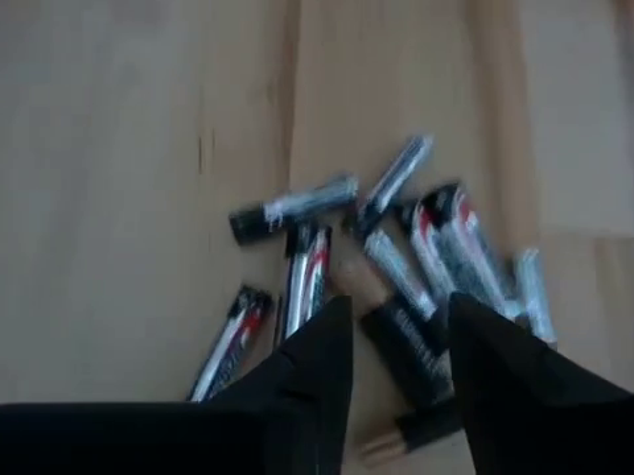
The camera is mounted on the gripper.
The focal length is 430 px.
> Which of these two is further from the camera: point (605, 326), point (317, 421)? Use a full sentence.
Given point (605, 326) and point (317, 421), the farther one from the lens is point (605, 326).
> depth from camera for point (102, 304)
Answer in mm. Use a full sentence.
As far as I can tell, point (102, 304) is 138 millimetres from the camera.
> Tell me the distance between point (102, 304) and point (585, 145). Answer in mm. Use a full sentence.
The distance from point (102, 304) to point (585, 145) is 184 millimetres.
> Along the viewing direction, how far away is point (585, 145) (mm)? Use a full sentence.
In this image, the depth of point (585, 145) is roughly 163 millimetres.
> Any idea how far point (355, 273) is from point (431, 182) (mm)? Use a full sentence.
Point (355, 273) and point (431, 182) sit about 45 millimetres from each other.
